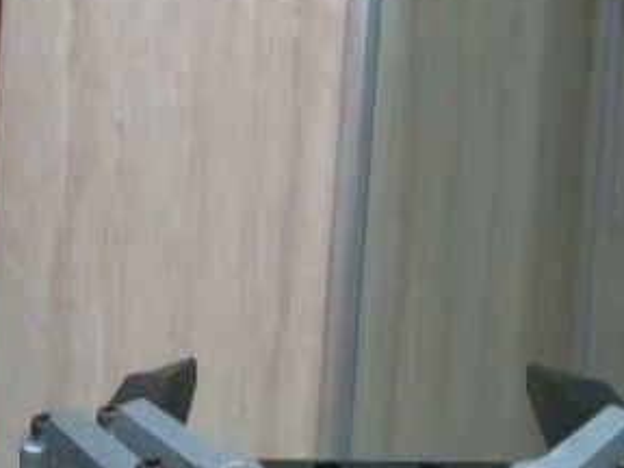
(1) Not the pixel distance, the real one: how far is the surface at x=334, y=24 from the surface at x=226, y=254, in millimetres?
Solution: Best guess: 301 mm.
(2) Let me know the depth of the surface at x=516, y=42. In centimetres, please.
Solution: About 85.9 cm.
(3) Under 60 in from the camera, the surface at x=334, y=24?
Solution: yep
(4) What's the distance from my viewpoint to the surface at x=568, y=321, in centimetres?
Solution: Depth: 80.8 cm.
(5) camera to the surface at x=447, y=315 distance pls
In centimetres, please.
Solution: It's about 93.5 cm away.
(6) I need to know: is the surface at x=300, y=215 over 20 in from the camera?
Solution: yep
